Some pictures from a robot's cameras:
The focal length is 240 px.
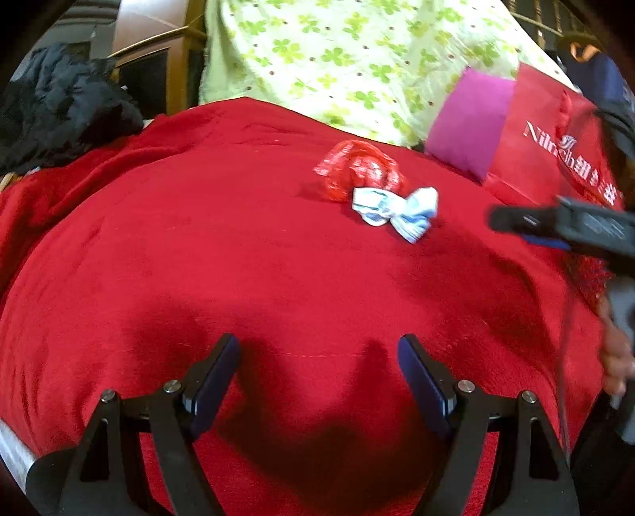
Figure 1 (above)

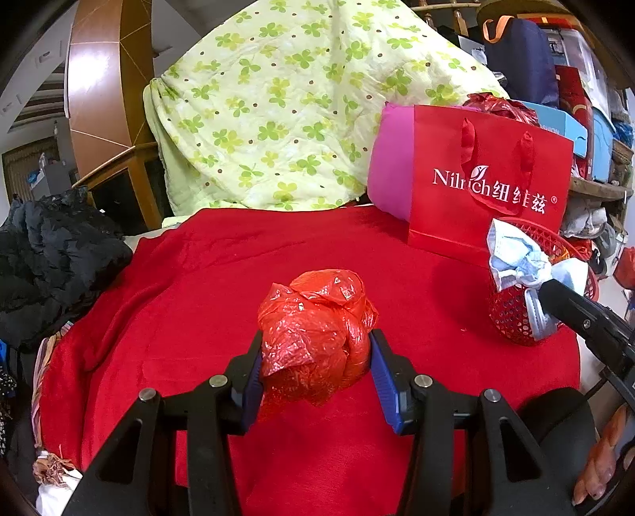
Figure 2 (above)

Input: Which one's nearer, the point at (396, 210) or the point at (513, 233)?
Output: the point at (513, 233)
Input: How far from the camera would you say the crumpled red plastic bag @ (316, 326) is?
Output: approx. 0.095 m
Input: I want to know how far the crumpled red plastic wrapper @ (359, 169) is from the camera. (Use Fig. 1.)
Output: approx. 0.226 m
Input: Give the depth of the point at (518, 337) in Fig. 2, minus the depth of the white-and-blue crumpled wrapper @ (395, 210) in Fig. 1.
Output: 0.065 m
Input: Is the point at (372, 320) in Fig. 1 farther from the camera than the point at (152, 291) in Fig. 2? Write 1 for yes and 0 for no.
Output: 0
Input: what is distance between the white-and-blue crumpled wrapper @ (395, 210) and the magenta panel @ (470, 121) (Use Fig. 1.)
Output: approx. 0.527 m
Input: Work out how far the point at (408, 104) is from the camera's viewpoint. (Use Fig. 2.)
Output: approx. 0.615 m
